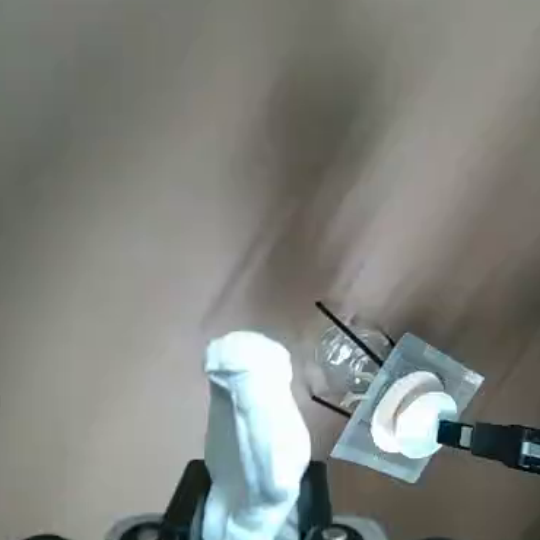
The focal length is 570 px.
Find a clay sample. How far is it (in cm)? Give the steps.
Location: (251, 444)
Endpoints: (204, 450), (309, 452)
Span in the image = sqrt((309 - 204)**2 + (452 - 450)**2) = 105 px
Physical span ~ 2.7 cm
Depth = focal length * physical span / span in the image = 570 * 2.7 / 105 = 14.7 cm
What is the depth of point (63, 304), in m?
0.450
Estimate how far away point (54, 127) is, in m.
0.404
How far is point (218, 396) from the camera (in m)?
0.141
